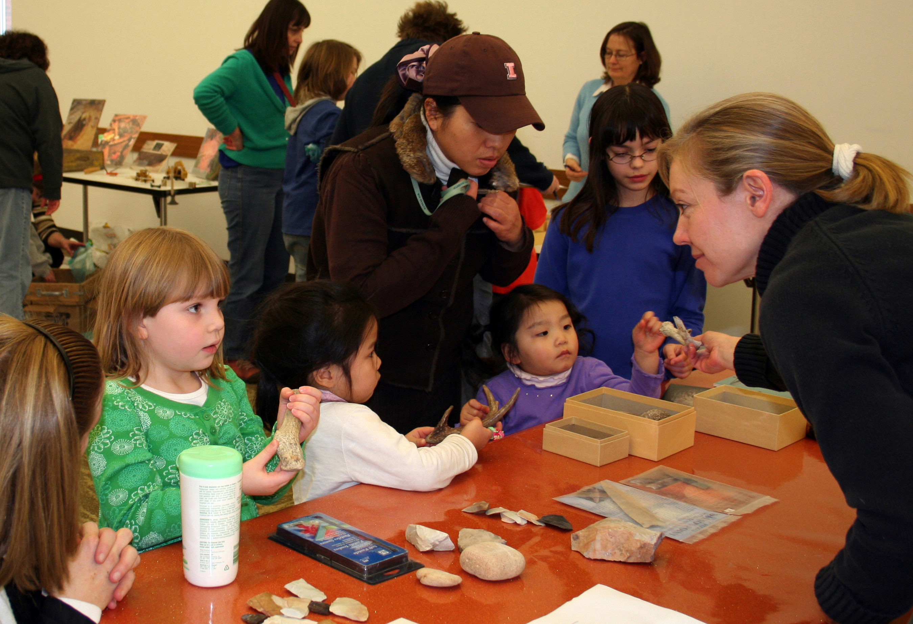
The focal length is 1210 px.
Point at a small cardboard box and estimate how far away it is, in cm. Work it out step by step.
Pixel: (634, 425)
Edges: (569, 398), (693, 439)
Apparent size = √((693 − 569)² + (439 − 398)²) = 131 px
Actual size ≈ 25.0 cm
Depth = focal length × actual size ÷ apparent size = 1210 × 25.0 ÷ 131 = 230.9 cm
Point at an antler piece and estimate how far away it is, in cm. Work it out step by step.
Pixel: (289, 442)
Edges: (290, 469), (295, 389)
Apparent size = √((295 − 290)² + (469 − 389)²) = 80 px
Actual size ≈ 12.1 cm
Depth = focal length × actual size ÷ apparent size = 1210 × 12.1 ÷ 80 = 183.0 cm
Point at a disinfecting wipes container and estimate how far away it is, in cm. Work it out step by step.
Pixel: (210, 513)
Edges: (210, 446), (210, 586)
Apparent size = 586 − 446 = 140 px
Actual size ≈ 19.5 cm
Depth = focal length × actual size ÷ apparent size = 1210 × 19.5 ÷ 140 = 168.5 cm
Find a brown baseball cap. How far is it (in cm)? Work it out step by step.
Pixel: (482, 81)
Edges: (439, 47), (544, 128)
Apparent size = √((544 − 439)² + (128 − 47)²) = 133 px
Actual size ≈ 26.6 cm
Depth = focal length × actual size ÷ apparent size = 1210 × 26.6 ÷ 133 = 242.0 cm
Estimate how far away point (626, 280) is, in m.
2.922
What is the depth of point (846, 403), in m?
1.558
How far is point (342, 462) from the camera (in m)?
2.114
